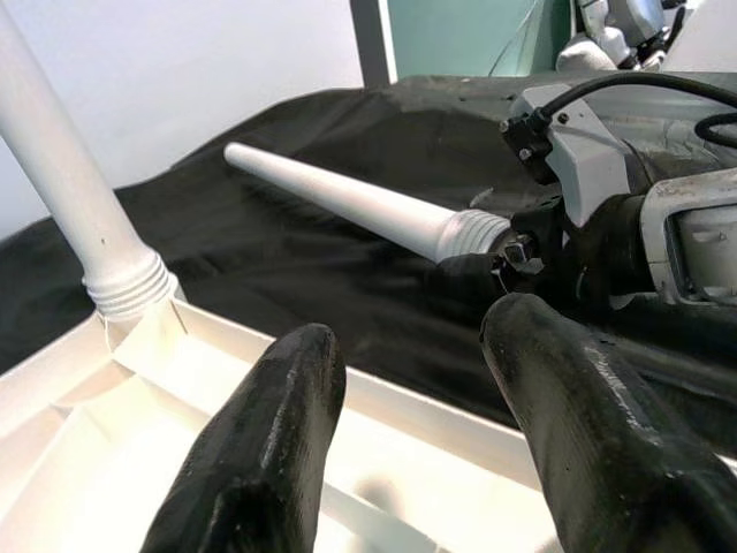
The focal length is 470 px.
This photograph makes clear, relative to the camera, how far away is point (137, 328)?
25.6 centimetres

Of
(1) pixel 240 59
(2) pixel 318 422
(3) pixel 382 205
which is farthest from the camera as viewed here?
(1) pixel 240 59

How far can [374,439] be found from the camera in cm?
20.3

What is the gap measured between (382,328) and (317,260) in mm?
90

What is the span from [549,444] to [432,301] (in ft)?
0.682

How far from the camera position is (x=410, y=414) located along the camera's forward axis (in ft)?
0.661

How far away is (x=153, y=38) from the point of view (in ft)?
1.709

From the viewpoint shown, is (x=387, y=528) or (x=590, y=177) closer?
(x=387, y=528)

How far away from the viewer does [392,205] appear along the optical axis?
1.060ft

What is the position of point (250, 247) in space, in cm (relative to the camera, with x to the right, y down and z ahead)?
(-9.5, -2.1, 36.0)

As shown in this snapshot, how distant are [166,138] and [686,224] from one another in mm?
543

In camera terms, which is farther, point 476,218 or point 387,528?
point 476,218

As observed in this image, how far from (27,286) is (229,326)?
217 millimetres

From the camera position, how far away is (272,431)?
6.3 cm

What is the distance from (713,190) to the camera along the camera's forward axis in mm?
185

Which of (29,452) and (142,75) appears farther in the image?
(142,75)

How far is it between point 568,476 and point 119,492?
216 millimetres

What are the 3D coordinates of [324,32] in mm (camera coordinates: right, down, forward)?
(-76, -367, 708)

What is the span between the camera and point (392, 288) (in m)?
0.299

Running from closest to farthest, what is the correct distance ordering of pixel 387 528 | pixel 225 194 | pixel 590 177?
pixel 387 528, pixel 590 177, pixel 225 194

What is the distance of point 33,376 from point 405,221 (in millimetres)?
229

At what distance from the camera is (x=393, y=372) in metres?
0.242

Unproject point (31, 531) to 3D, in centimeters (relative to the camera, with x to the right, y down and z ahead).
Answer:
(-14.8, 11.1, 20.1)
